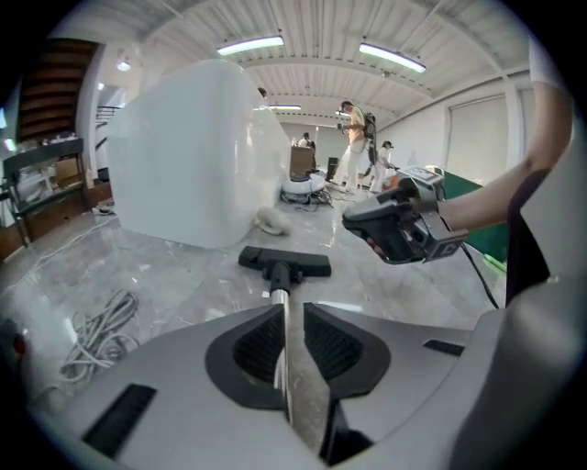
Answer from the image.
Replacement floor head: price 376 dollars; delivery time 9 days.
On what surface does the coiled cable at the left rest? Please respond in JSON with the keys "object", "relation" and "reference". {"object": "coiled cable", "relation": "on", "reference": "floor"}
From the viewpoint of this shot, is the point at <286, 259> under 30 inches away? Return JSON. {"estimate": true}
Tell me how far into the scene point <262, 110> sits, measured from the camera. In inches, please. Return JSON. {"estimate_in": 18.4}
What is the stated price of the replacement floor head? The stated price of the replacement floor head is 376 dollars.
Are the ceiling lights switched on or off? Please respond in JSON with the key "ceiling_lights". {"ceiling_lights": "on"}
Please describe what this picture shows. The picture shows a wide-angle view from a gripper holding a tube with a wide, dark floor-cleaning head, in a bright indoor space with a large white curved structure, cables on the floor and several people.
